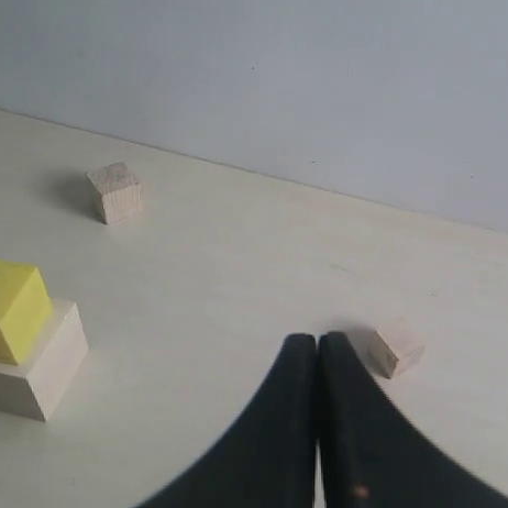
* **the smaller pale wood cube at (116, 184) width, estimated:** 60 millimeters
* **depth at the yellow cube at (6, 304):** 424 millimeters
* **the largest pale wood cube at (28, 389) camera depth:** 460 millimeters
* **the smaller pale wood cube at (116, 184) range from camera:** 669 millimeters
